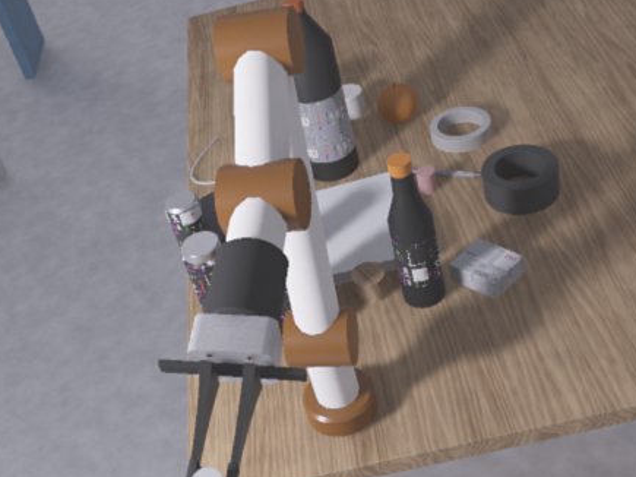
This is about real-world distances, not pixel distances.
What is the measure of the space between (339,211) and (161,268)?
4.956 feet

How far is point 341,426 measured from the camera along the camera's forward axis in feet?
3.790

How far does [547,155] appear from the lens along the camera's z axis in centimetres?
143.9

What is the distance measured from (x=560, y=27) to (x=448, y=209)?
0.563 metres

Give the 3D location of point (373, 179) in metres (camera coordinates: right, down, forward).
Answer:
(0.089, -0.095, 1.533)

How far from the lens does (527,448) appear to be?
2125 mm

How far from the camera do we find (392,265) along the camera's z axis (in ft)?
4.531

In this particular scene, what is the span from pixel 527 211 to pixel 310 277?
48.7 centimetres

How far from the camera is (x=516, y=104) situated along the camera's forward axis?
1648 mm

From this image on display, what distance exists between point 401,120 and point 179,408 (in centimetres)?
112.8

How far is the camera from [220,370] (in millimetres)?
797

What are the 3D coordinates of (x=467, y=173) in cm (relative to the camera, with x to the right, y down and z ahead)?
(23.6, -10.3, 151.4)

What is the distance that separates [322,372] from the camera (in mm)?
1124

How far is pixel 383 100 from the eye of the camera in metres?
1.644

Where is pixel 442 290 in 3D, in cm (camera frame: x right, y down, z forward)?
(17.1, 7.1, 131.2)

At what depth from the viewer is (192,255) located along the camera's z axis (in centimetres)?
130.0

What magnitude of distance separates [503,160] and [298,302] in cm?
53.2
